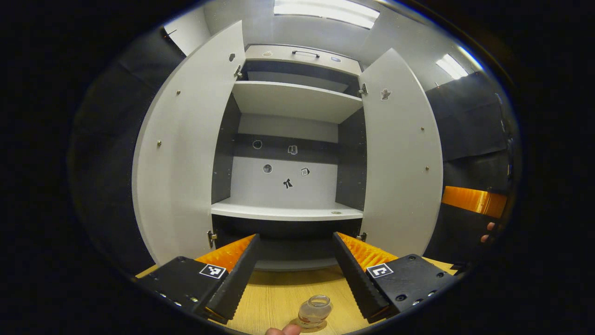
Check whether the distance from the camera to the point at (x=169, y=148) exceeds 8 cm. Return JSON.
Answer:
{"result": true}
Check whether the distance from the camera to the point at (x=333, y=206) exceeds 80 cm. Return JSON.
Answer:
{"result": false}
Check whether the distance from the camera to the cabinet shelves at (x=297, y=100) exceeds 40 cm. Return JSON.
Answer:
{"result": true}
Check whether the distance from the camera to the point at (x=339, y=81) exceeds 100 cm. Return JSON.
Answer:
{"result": false}
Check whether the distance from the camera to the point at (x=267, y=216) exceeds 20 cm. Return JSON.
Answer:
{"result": true}
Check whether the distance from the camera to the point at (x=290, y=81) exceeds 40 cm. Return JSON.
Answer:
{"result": true}
